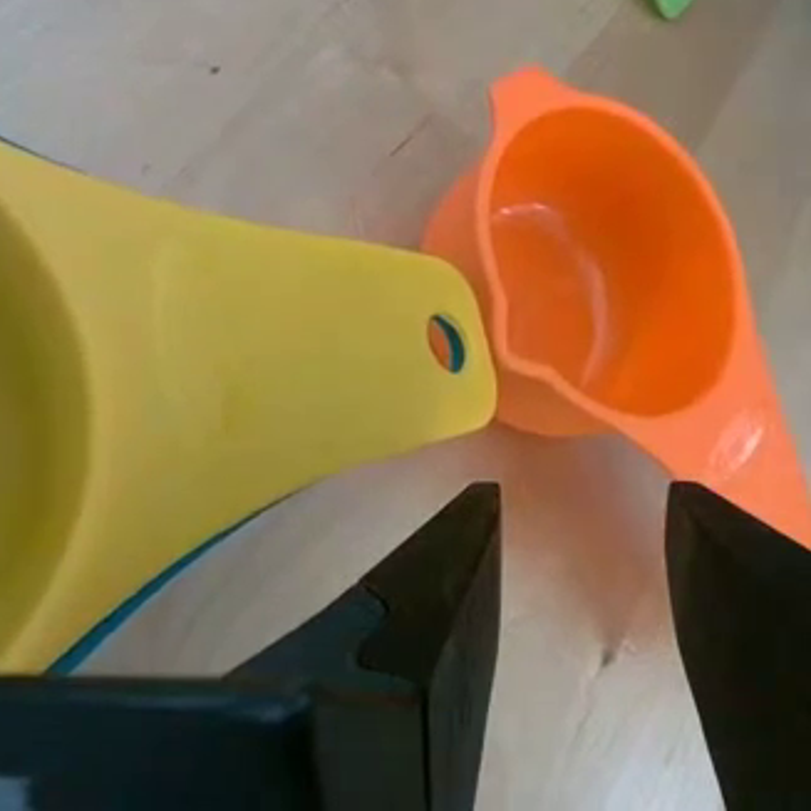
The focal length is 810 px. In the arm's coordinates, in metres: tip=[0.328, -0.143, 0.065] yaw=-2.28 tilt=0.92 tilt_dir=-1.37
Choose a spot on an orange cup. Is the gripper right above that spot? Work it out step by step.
Orange cup: at (611, 279)
Going straight down, the gripper lands at: (348, 555)
Offset right in the picture ≈ 0.060 m
Offset up in the picture ≈ 0.071 m
Picture right, in the arm's axes = (cos(yaw), sin(yaw)) = (cos(-2.28), sin(-2.28)) = (-0.651, -0.759)
Picture up, in the arm's axes = (-sin(yaw), cos(yaw)) = (0.759, -0.651)
Move = offset right × picture right + offset up × picture up = 0.060 × (-0.651, -0.759) + 0.071 × (0.759, -0.651) = (0.015, -0.092) m
New position = tip + move = (0.328, -0.143) + (0.015, -0.092) = (0.343, -0.235) m
Length of the move = √(0.015² + (-0.092)²) = 0.093 m
Lined up (within 0.02 m)? 0.093 ≥ 0.02, so no
